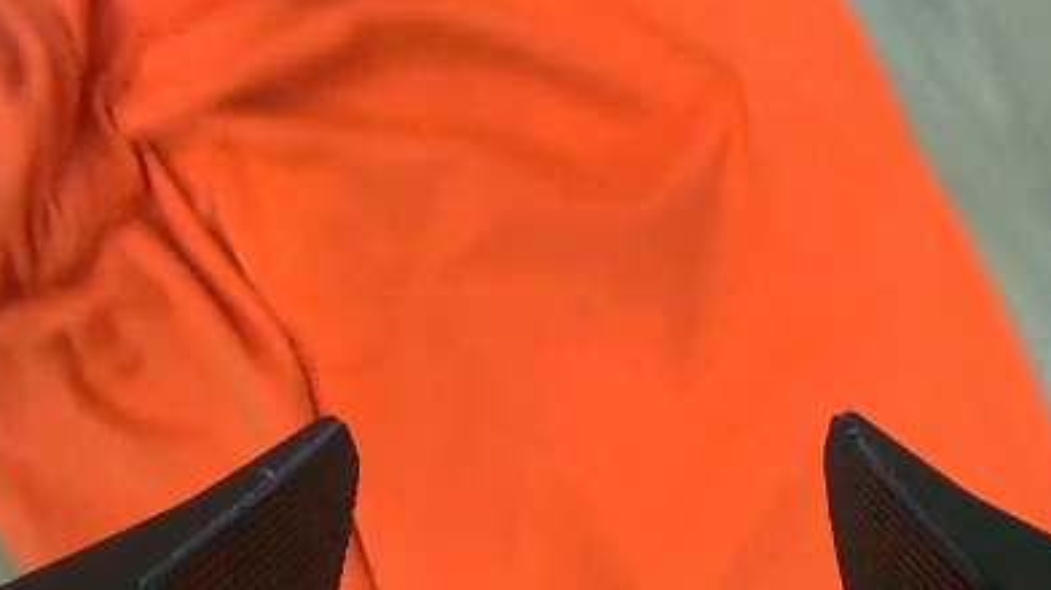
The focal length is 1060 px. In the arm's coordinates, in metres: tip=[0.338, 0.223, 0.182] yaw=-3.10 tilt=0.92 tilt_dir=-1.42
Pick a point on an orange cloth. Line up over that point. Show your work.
Orange cloth: at (379, 65)
Where the gripper would land: (686, 388)
Offset right in the image ≈ -0.094 m
Offset up in the image ≈ 0.101 m
Image right, in the arm's axes = (cos(yaw), sin(yaw)) = (cos(-3.10), sin(-3.10)) = (-0.999, -0.042)
Image up, in the arm's axes = (-sin(yaw), cos(yaw)) = (0.042, -0.999)
Move = offset right × image right + offset up × image up = -0.094 × (-0.999, -0.042) + 0.101 × (0.042, -0.999) = (0.098, -0.097) m
New position = tip + move = (0.338, 0.223) + (0.098, -0.097) = (0.436, 0.126) m
Length of the move = √(0.098² + (-0.097)²) = 0.138 m
Lined up to begin with (within 0.02 m)? 0.138 ≥ 0.02, so no
